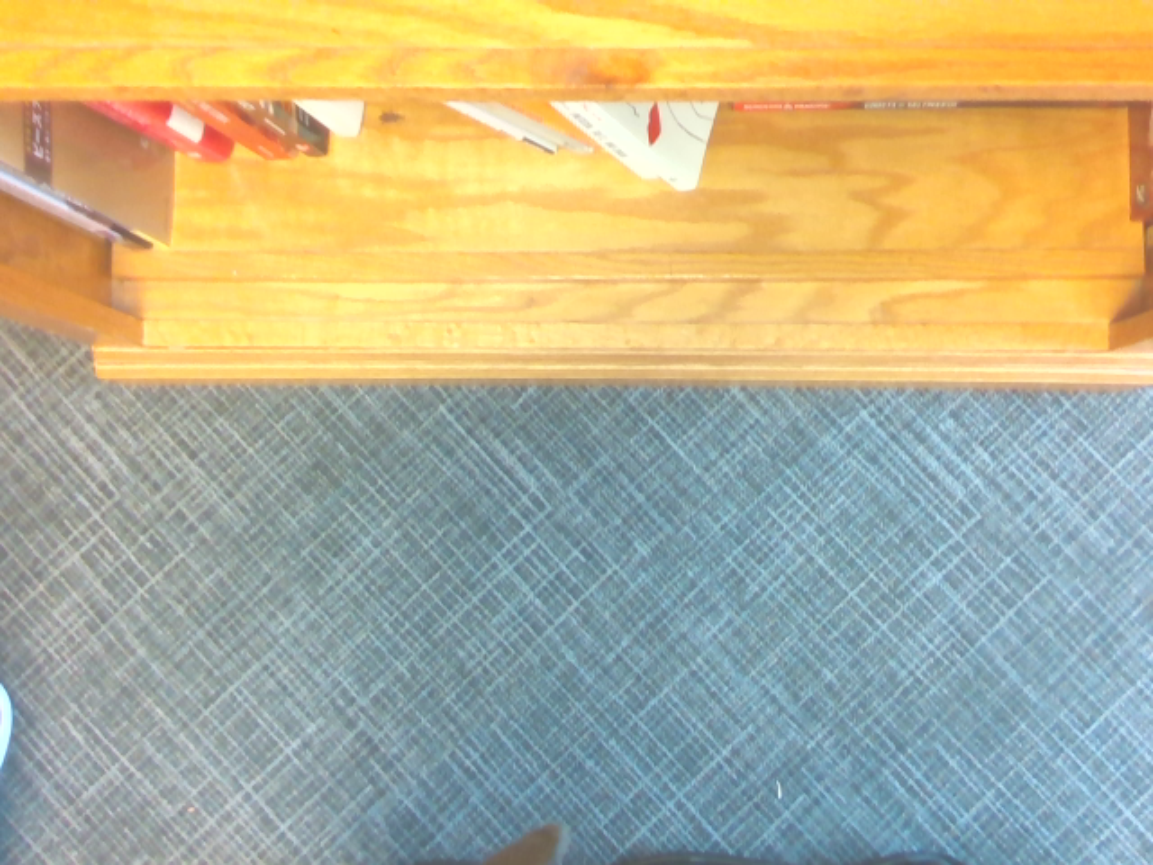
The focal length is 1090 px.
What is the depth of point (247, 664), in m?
0.906
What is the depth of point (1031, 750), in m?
0.888
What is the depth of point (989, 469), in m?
0.901
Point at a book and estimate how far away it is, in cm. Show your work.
Position in the image: (74, 163)
Endpoints: (63, 218), (110, 121)
Span in pixels = √((110 - 63)² + (218 - 121)²) = 108 px
Physical span ≈ 7.4 cm
Depth = focal length · physical span / span in pixels = 1090 · 7.4 / 108 = 74.7 cm
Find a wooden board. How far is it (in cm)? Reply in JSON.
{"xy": [822, 49], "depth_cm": 45.8}
